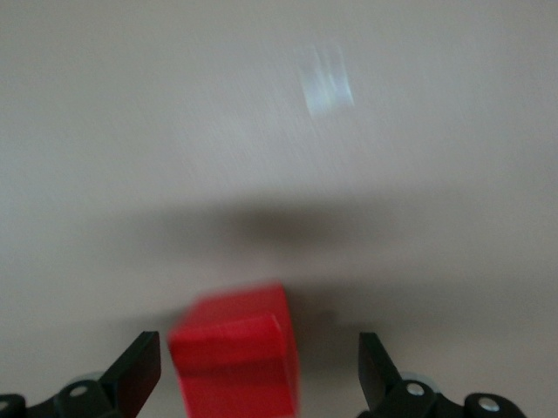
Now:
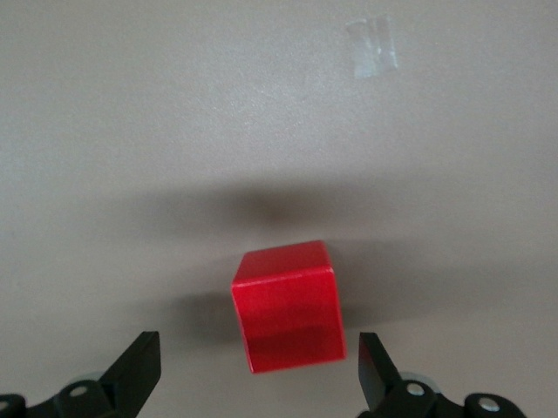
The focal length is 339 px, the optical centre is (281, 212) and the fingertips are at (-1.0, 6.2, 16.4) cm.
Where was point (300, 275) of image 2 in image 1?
[244, 324]
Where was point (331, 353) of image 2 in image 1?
[278, 409]
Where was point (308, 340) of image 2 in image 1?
[252, 395]
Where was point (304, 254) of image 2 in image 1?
[256, 299]
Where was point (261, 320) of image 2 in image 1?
[200, 371]
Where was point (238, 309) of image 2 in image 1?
[175, 359]
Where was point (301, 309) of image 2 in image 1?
[244, 361]
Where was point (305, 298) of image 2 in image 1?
[249, 348]
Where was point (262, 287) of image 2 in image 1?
[202, 336]
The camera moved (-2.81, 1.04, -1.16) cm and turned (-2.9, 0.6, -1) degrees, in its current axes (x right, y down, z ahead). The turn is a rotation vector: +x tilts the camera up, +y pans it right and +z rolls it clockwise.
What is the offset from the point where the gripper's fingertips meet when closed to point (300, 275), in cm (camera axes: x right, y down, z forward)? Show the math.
In image 1: (244, 324)
Lens distortion: small
Corrected for the turn = (244, 324) rotated by (2.9, -0.6, 1) degrees = (239, 305)
Parallax in x = 239 − 300 = -61 px
Pixels from centre = 239 − 281 = -42 px
Depth = (focal length × move right − pixels from centre × move ahead) ÷ parallax = (339 × (-2.81) − (-42) × (-1.16)) ÷ (-61) = (-952.59 − 48.72) ÷ (-61) = -1001.31 ÷ (-61) = 16.4 cm
Right of the camera = (x − centre x) × depth ÷ focal length = (300 − 281) × 16.4 ÷ 339 = 0.9 cm
Down from the camera = (y − centre y) × depth ÷ focal length = (275 − 212) × 16.4 ÷ 339 = 3.0 cm
Offset = (right, down, depth) − fingertips = (0.9, 3.0, 16.4) − (-1.0, 6.2, 16.4) = (1.9, -3.2, 0.0) cm
Between the fingers? no
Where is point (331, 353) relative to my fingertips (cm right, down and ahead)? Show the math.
In image 1: (278, 409)
Lens distortion: small
Corrected for the turn = (278, 409) rotated by (2.9, -0.6, 1) degrees = (271, 387)
Parallax in x = 271 − 331 = -60 px
Pixels from centre = 271 − 281 = -10 px
Depth = (focal length × move right − pixels from centre × move ahead) ÷ parallax = (339 × (-2.81) − (-10) × (-1.16)) ÷ (-60) = (-952.59 − 11.6) ÷ (-60) = -964.19 ÷ (-60) = 16.1 cm
Right of the camera = (x − centre x) × depth ÷ focal length = (331 − 281) × 16.1 ÷ 339 = 2.4 cm
Down from the camera = (y − centre y) × depth ÷ focal length = (353 − 212) × 16.1 ÷ 339 = 6.7 cm
Offset = (right, down, depth) − fingertips = (2.4, 6.7, 16.1) − (-1.0, 6.2, 16.4) = (3.4, 0.5, -0.3) cm
Between the fingers? maybe
